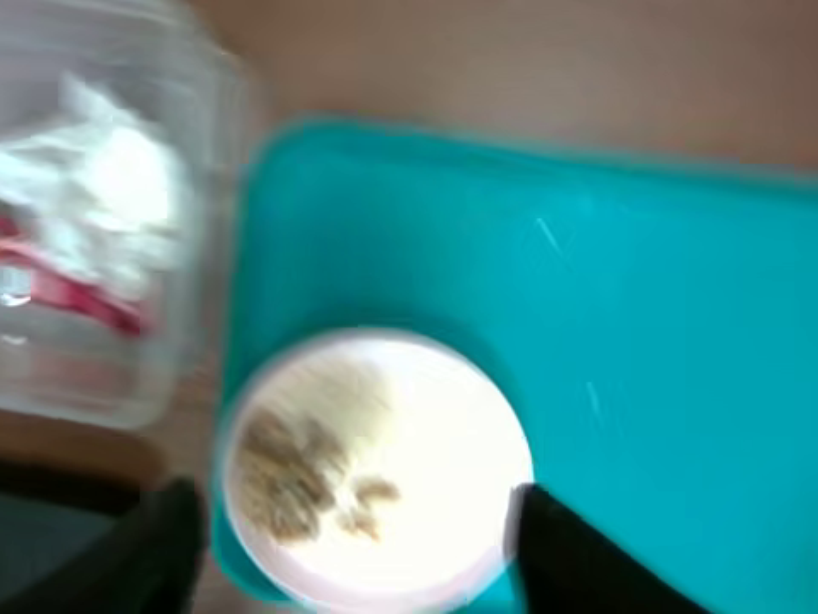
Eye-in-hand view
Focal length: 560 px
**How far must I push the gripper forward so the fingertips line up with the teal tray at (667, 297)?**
224 mm ahead.

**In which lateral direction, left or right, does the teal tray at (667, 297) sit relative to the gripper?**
Hmm, right.

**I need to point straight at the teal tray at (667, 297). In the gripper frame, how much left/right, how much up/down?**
Move 182 mm to the right and 65 mm down.

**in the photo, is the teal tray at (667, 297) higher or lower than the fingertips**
In the photo, the teal tray at (667, 297) appears higher than the fingertips.

